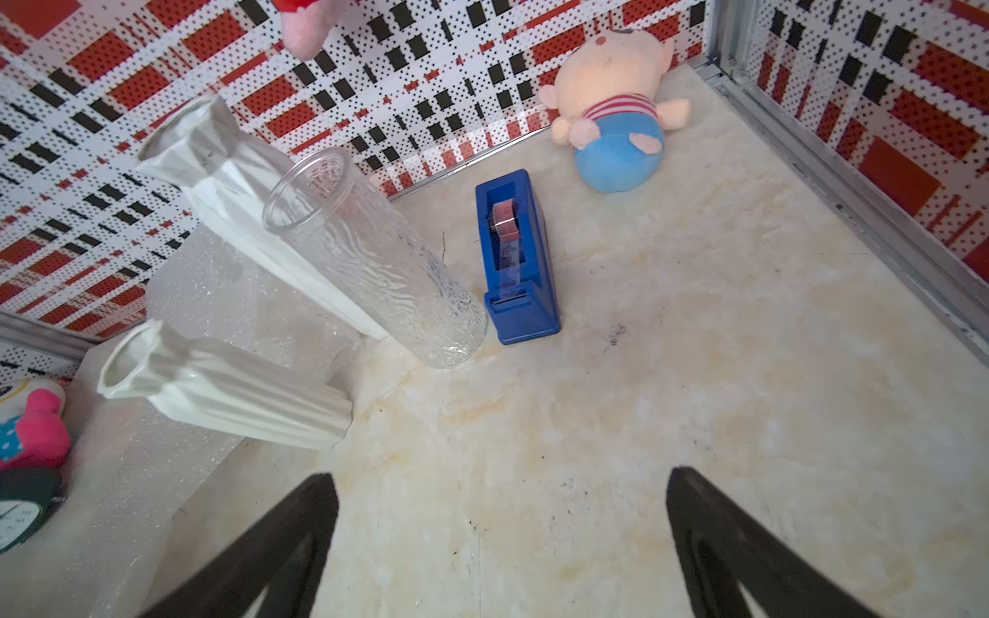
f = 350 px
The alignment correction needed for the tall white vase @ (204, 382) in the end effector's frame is 22 centimetres left and 7 centimetres down.
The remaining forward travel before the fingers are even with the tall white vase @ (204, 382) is 14 centimetres.
